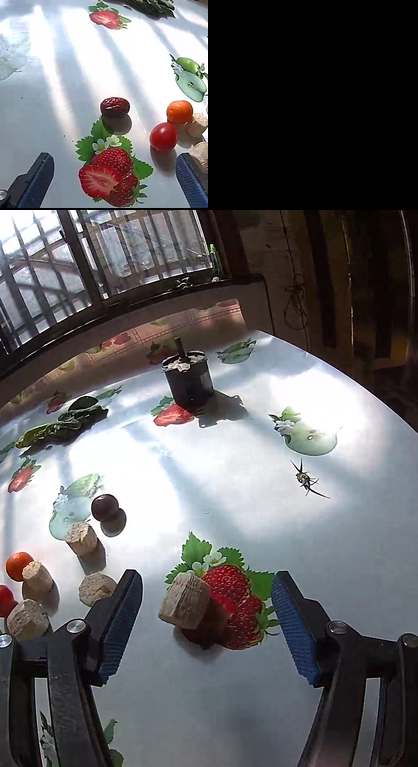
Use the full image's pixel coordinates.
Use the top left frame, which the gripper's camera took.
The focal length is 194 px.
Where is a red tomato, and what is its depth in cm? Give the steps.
Location: (163, 137)
Opposite edges: (163, 122), (163, 152)
Size in the image = 152 - 122 = 30 px
Physical size ~ 3.1 cm
Distance from the camera = focal length * physical size / size in the image = 194 * 3.1 / 30 = 20.0 cm
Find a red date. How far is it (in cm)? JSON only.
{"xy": [114, 106], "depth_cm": 19.8}
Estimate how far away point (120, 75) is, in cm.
24.6
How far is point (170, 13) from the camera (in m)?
0.392
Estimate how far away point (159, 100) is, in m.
0.241
